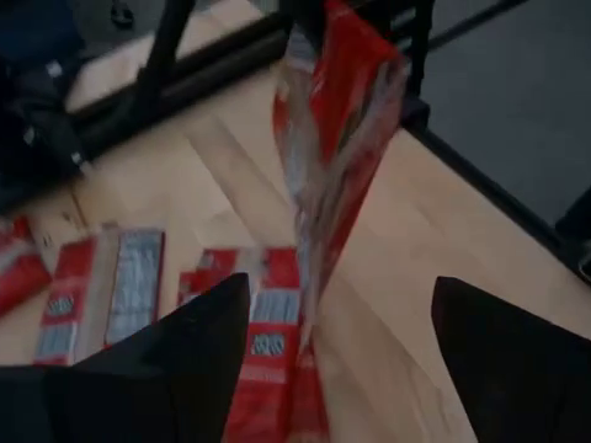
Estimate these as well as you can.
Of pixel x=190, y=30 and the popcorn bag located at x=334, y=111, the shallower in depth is the popcorn bag located at x=334, y=111.
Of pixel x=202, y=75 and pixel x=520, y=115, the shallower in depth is pixel x=202, y=75.
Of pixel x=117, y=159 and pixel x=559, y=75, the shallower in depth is pixel x=117, y=159.
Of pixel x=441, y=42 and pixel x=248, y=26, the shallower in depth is pixel x=248, y=26.
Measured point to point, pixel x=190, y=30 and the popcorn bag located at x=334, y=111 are 548 mm apart.
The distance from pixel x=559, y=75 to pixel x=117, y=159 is 1815 mm.
